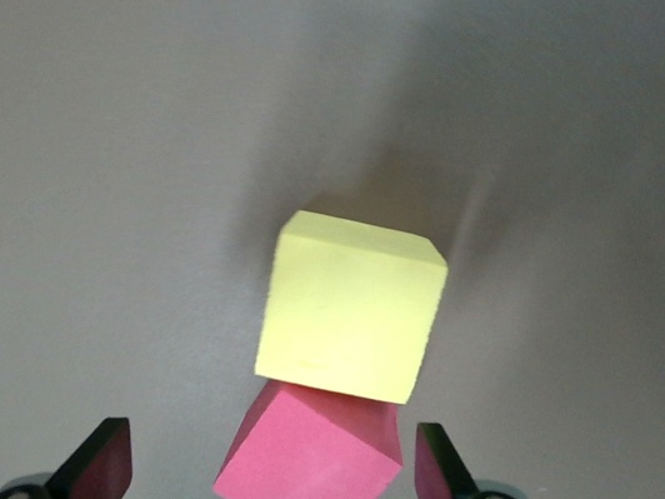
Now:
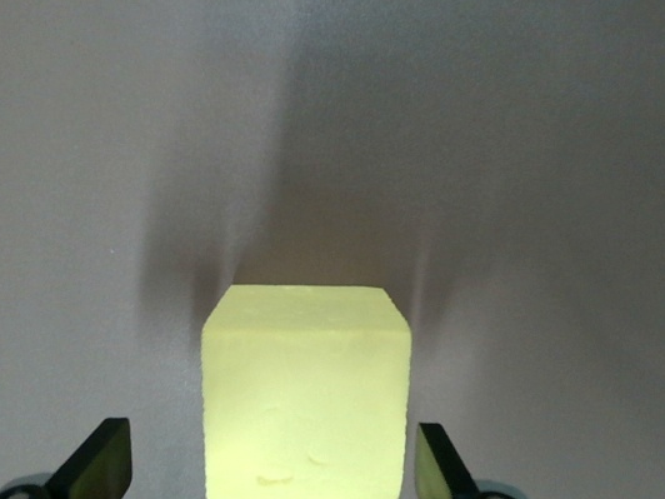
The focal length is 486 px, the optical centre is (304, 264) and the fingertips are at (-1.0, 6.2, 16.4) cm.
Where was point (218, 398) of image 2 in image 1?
[282, 288]
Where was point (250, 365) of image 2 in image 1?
[312, 268]
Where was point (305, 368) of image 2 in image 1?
[355, 279]
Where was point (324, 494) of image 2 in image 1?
[348, 385]
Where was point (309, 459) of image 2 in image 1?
[342, 354]
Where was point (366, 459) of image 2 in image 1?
[388, 364]
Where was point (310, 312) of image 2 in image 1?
[366, 239]
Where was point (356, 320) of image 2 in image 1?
[403, 252]
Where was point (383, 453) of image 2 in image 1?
[402, 361]
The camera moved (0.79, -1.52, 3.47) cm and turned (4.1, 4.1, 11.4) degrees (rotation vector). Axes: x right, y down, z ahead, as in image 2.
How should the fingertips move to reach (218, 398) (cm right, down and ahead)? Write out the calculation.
In image 1: (282, 288)
Lens distortion: small
With the camera's turn undone = (282, 288) rotated by (-4.1, -4.1, -11.4) degrees = (256, 330)
Parallax in y = 330 - 398 = -68 px
Pixels from centre = 330 - 264 = 66 px
Depth = (focal length * move down - pixels from centre * move ahead) / parallax = (486 * (-1.52) - 66 * 3.47) / (-68) = (-738.72 - 229.02) / (-68) = -967.74 / (-68) = 14.2 cm
Right of the camera = (x - centre x) * depth / focal length = (218 - 304) * 14.2 / 486 = -2.5 cm
Down from the camera = (y - centre y) * depth / focal length = (398 - 264) * 14.2 / 486 = 3.9 cm
From the fingertips = (right, down, depth) - fingertips = (-2.5, 3.9, 14.2) - (-1.0, 6.2, 16.4) = (-1.5, -2.3, -2.2) cm
Is that point where the fingertips would close? no
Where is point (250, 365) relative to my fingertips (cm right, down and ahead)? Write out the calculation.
In image 1: (312, 268)
Lens distortion: small
With the camera's turn undone = (312, 268) rotated by (-4.1, -4.1, -11.4) degrees = (281, 304)
Parallax in y = 304 - 365 = -61 px
Pixels from centre = 304 - 264 = 40 px
Depth = (focal length * move down - pixels from centre * move ahead) / parallax = (486 * (-1.52) - 40 * 3.47) / (-61) = (-738.72 - 138.8) / (-61) = -877.52 / (-61) = 14.4 cm
Right of the camera = (x - centre x) * depth / focal length = (250 - 304) * 14.4 / 486 = -1.6 cm
Down from the camera = (y - centre y) * depth / focal length = (365 - 264) * 14.4 / 486 = 3.0 cm
From the fingertips = (right, down, depth) - fingertips = (-1.6, 3.0, 14.4) - (-1.0, 6.2, 16.4) = (-0.6, -3.2, -2.0) cm
Is that point where the fingertips would close? no
